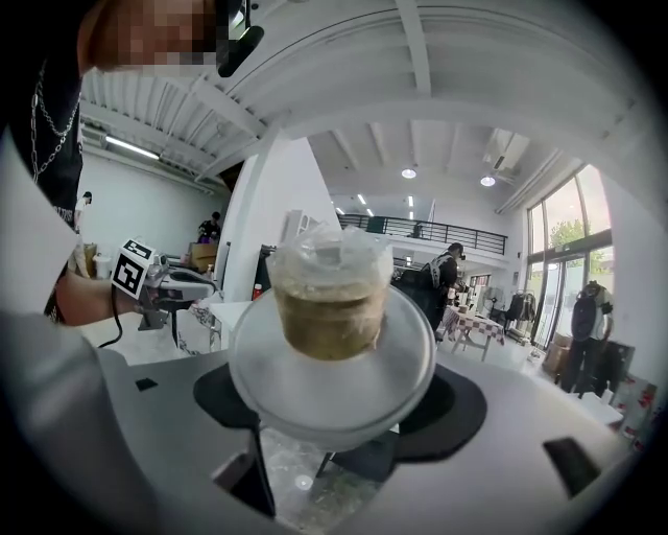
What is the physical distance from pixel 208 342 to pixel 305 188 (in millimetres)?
3171

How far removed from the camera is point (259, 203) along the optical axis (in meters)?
1.44

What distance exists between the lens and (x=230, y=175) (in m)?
2.74

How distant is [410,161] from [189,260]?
8231 mm

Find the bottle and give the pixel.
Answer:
(332, 312)

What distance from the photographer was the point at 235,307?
1193 millimetres

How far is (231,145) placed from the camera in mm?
1950

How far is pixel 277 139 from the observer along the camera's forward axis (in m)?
1.38

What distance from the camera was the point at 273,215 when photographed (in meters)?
2.63

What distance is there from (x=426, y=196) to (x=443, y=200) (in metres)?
0.74

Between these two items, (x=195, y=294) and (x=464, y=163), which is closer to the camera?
(x=195, y=294)

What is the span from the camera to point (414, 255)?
21.459 feet

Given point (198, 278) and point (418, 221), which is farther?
point (418, 221)

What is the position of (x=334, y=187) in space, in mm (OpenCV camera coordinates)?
(-45, -4021, 7622)

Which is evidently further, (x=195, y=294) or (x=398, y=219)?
(x=398, y=219)

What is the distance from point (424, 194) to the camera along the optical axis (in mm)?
6070

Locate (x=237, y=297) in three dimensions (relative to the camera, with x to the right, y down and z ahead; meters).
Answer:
(-0.996, 0.322, 1.436)

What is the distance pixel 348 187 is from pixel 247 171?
6.16 metres
